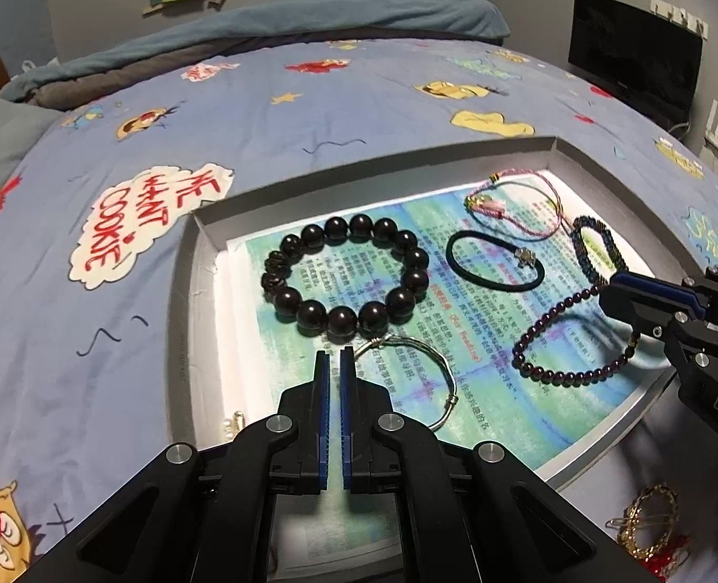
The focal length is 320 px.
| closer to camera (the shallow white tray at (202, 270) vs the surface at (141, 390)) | surface at (141, 390) |
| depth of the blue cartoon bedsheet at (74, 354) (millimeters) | 135 |
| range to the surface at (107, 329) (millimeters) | 147 |
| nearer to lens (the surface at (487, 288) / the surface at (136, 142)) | surface at (487, 288) |
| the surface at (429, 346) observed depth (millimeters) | 144 |
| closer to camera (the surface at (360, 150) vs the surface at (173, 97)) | surface at (360, 150) |
